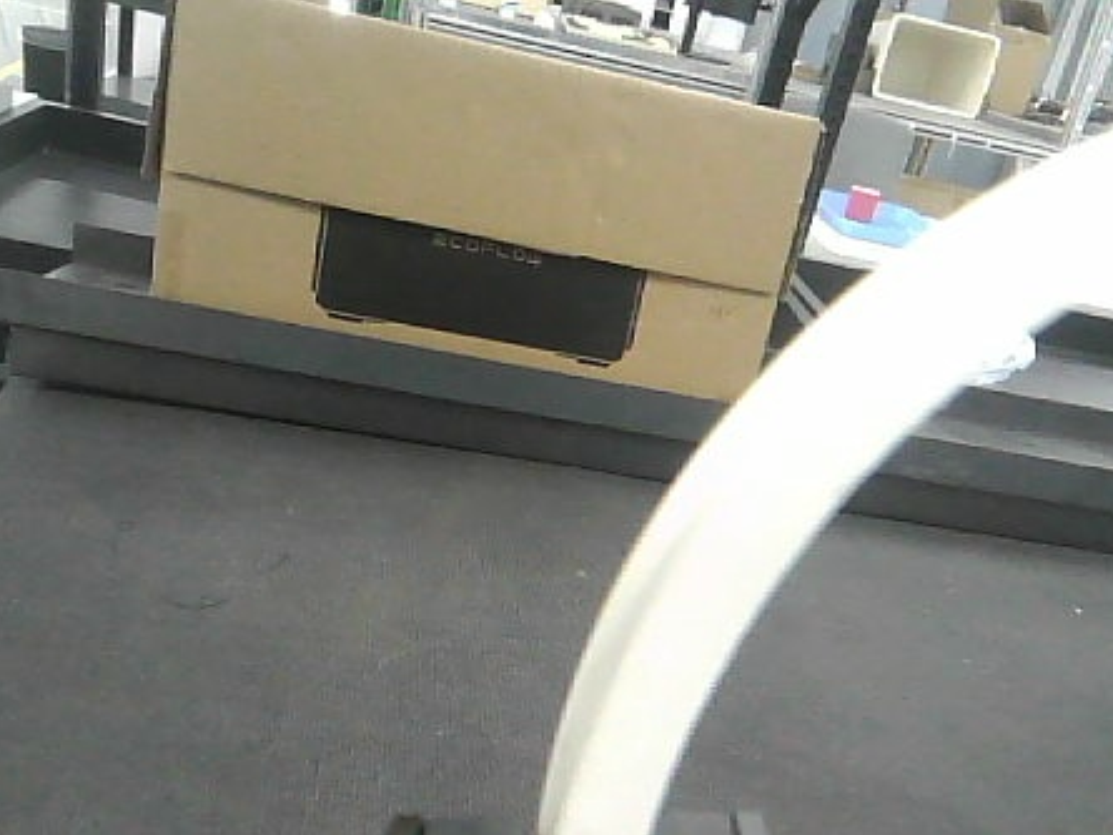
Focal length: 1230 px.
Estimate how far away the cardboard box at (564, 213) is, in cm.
87.5
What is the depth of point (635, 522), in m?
0.91
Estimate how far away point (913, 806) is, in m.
0.68
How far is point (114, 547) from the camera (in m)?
0.73
